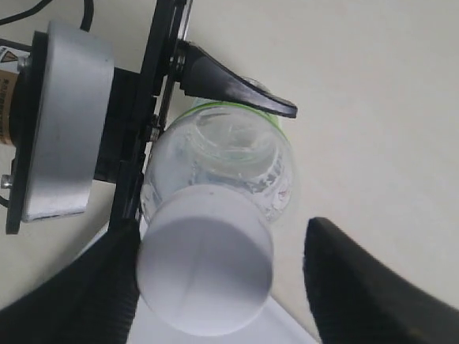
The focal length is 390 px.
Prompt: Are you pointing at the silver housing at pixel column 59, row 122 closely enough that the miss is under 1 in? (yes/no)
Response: no

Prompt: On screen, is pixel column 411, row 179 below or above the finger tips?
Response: above

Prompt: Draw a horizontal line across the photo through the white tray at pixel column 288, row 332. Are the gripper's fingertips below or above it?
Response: above

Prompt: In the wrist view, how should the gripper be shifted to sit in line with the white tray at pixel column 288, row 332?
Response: right: 2.1 in / down: 6.7 in

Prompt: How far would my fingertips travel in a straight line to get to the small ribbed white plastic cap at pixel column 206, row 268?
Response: approximately 1.1 in

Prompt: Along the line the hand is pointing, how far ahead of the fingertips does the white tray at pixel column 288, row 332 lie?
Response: approximately 5.0 in

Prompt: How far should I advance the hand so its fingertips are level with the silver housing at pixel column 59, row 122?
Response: approximately 0.8 in

